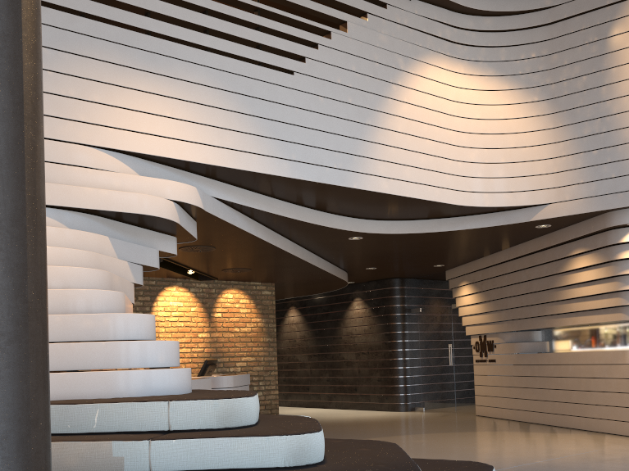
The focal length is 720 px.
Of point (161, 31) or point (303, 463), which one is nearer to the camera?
point (303, 463)

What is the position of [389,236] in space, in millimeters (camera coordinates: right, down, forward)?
(987, 20, 9755)

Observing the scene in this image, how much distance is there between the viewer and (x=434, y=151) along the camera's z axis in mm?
8691

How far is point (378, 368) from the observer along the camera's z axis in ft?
48.4

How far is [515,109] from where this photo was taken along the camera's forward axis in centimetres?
925

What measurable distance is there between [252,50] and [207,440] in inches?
180

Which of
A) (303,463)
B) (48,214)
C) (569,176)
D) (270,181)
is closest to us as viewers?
(303,463)

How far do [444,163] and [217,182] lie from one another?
9.80ft

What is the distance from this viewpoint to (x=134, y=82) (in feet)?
20.4

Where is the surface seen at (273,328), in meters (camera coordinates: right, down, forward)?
(-0.74, 1.69, 13.02)

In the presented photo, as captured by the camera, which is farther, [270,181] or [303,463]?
[270,181]

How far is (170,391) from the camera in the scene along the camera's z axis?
4325mm

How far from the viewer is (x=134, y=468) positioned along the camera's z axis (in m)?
3.46

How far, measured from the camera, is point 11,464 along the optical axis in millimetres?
1724

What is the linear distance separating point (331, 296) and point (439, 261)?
4.01 m

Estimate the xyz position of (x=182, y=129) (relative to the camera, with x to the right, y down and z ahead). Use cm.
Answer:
(-116, -92, 647)

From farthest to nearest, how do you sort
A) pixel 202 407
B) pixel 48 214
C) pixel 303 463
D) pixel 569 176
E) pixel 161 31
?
pixel 569 176, pixel 161 31, pixel 48 214, pixel 202 407, pixel 303 463

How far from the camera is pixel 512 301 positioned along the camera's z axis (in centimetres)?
1152

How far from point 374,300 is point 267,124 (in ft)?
27.6

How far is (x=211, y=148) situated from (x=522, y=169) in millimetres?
4255

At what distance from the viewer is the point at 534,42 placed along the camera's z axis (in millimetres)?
9342

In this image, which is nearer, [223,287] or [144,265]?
[144,265]

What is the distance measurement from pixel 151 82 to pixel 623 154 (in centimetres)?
538
